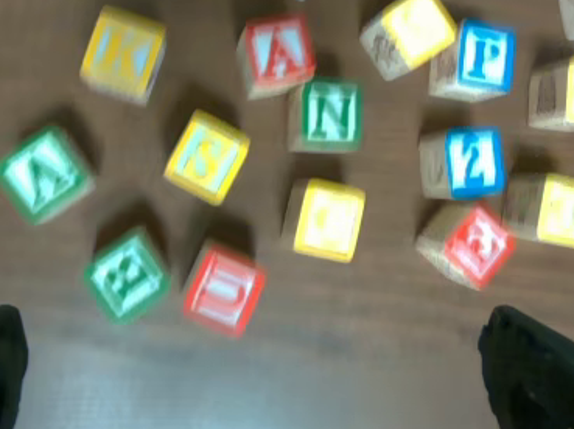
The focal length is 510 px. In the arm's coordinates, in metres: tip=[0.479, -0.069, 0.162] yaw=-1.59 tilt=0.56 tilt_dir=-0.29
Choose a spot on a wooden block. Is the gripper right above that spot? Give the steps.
Wooden block: pixel (212, 146)
Spot straight below the gripper: (195, 253)
Gap right in the image ≈ 0.005 m
Gap up in the image ≈ 0.050 m
Image right, in the arm's axes = (cos(yaw), sin(yaw)) = (cos(-1.59), sin(-1.59)) = (-0.019, -1.000)
Image up, in the arm's axes = (-sin(yaw), cos(yaw)) = (1.000, -0.019)
Move = gap right * image right + gap up * image up = 0.005 * (-0.019, -1.000) + 0.050 * (1.000, -0.019) = (0.050, -0.006) m
New position = tip + move = (0.479, -0.069) + (0.050, -0.006) = (0.529, -0.075) m
Distance to move = sqrt(0.050^2 + (-0.006)^2) = 0.050 m
Lined up (within 0.02 m)? 0.050 >= 0.02, so no
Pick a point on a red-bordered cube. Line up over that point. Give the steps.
Red-bordered cube: pixel (226, 275)
Spot straight below the gripper: (195, 253)
Gap right in the image ≈ 0.013 m
Gap up in the image ≈ -0.010 m
Image right, in the arm's axes = (cos(yaw), sin(yaw)) = (cos(-1.59), sin(-1.59)) = (-0.019, -1.000)
Image up, in the arm's axes = (-sin(yaw), cos(yaw)) = (1.000, -0.019)
Move = gap right * image right + gap up * image up = 0.013 * (-0.019, -1.000) + (-0.010) * (1.000, -0.019) = (-0.010, -0.013) m
New position = tip + move = (0.479, -0.069) + (-0.010, -0.013) = (0.469, -0.082) m
Distance to move = sqrt((-0.010)^2 + (-0.013)^2) = 0.016 m
Lined up already (within 0.02 m)? 0.016 < 0.02, so yes
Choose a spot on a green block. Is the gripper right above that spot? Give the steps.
Green block: pixel (126, 275)
Spot straight below the gripper: (195, 253)
Gap right in the image ≈ -0.032 m
Gap up in the image ≈ -0.009 m
Image right, in the arm's axes = (cos(yaw), sin(yaw)) = (cos(-1.59), sin(-1.59)) = (-0.019, -1.000)
Image up, in the arm's axes = (-sin(yaw), cos(yaw)) = (1.000, -0.019)
Move = gap right * image right + gap up * image up = -0.032 * (-0.019, -1.000) + (-0.009) * (1.000, -0.019) = (-0.008, 0.032) m
New position = tip + move = (0.479, -0.069) + (-0.008, 0.032) = (0.471, -0.037) m
Distance to move = sqrt((-0.008)^2 + 0.032^2) = 0.033 m
Lined up (within 0.02 m)? 0.033 >= 0.02, so no
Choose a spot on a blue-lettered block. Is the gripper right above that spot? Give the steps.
Blue-lettered block: pixel (472, 69)
Spot straight below the gripper: (195, 253)
Gap right in the image ≈ 0.135 m
Gap up in the image ≈ 0.092 m
Image right, in the arm's axes = (cos(yaw), sin(yaw)) = (cos(-1.59), sin(-1.59)) = (-0.019, -1.000)
Image up, in the arm's axes = (-sin(yaw), cos(yaw)) = (1.000, -0.019)
Move = gap right * image right + gap up * image up = 0.135 * (-0.019, -1.000) + 0.092 * (1.000, -0.019) = (0.089, -0.137) m
New position = tip + move = (0.479, -0.069) + (0.089, -0.137) = (0.568, -0.206) m
Distance to move = sqrt(0.089^2 + (-0.137)^2) = 0.163 m
Lined up (within 0.02 m)? 0.163 >= 0.02, so no
